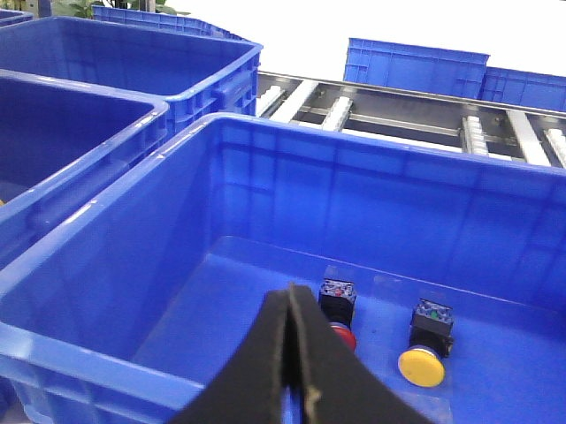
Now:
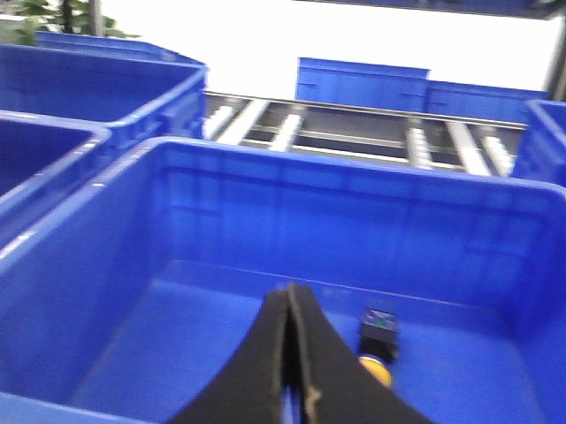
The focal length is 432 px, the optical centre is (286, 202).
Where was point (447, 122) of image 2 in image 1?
[506, 111]
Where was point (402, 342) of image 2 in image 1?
[457, 336]
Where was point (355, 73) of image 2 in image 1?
[410, 56]
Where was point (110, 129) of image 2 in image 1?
[167, 102]
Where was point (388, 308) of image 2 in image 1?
[444, 301]
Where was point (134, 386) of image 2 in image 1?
[186, 356]
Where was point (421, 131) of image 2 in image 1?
[478, 119]
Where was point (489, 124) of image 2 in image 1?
[552, 115]
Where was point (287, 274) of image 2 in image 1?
[337, 258]
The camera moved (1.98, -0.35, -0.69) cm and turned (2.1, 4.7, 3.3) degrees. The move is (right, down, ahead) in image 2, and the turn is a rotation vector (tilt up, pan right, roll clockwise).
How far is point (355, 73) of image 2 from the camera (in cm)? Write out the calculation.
Match in image 1: (410, 56)
Lens distortion: small
Corrected for the turn = (410, 56) rotated by (-2.1, -4.7, -3.3) degrees = (363, 70)
Shift in x = 363 - 355 = 8 px, too small to triangulate
Depth by eye ~ 113.1 cm
